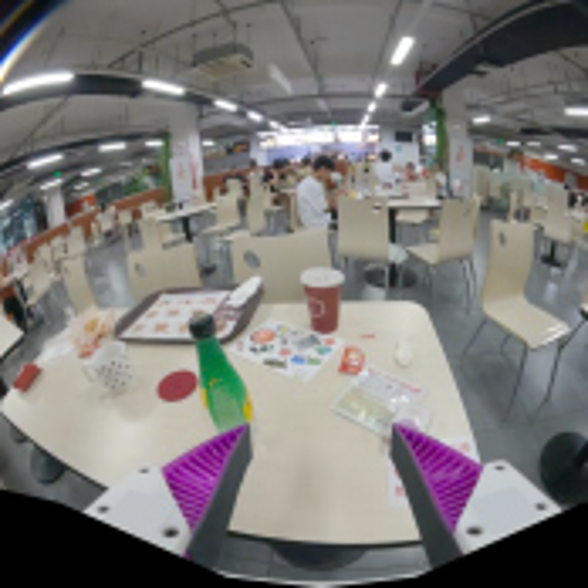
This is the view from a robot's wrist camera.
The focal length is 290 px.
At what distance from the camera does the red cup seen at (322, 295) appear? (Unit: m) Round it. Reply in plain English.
0.6 m from the camera.
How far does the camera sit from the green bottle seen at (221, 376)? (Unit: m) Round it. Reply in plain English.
It's roughly 0.3 m from the lens.
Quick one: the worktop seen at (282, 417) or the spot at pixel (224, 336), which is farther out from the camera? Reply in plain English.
It's the spot at pixel (224, 336).
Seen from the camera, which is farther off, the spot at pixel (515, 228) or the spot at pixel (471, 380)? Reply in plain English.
Probably the spot at pixel (471, 380).
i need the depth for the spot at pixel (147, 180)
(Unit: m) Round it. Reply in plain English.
Maybe 6.9 m.
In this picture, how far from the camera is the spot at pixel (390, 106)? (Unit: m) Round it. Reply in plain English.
Around 6.5 m.
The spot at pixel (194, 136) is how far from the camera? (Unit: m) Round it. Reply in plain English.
Somewhere near 6.2 m.
